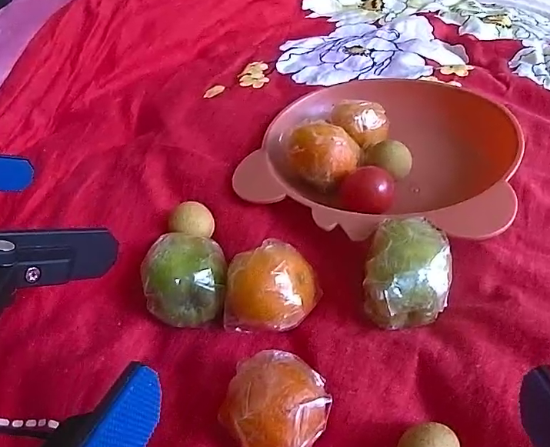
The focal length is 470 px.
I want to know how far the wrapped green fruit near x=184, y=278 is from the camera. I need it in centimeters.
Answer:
21.3
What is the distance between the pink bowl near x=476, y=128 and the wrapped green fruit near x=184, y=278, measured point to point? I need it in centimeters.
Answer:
19.6
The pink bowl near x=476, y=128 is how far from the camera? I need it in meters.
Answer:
0.271
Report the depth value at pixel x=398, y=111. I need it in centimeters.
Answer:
30.4
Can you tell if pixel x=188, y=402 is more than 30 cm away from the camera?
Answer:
no
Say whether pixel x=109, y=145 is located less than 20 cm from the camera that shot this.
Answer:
no
